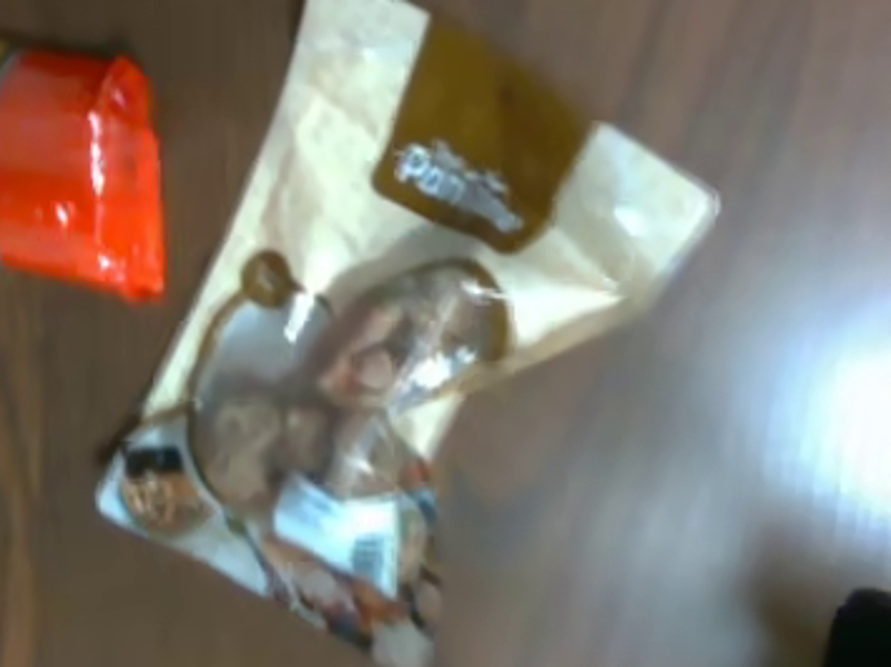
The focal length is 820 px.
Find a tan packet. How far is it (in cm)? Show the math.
Pixel: (463, 229)
Opposite edges: (250, 587), (526, 72)
Size in the image = √((526 - 250)² + (587 - 72)²) = 584 px
Physical size ≈ 21.5 cm
Distance = focal length · physical size / size in the image = 820 · 21.5 / 584 = 30.2 cm
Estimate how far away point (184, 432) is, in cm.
33.1
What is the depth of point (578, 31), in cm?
28.6
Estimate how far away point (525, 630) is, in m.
0.350
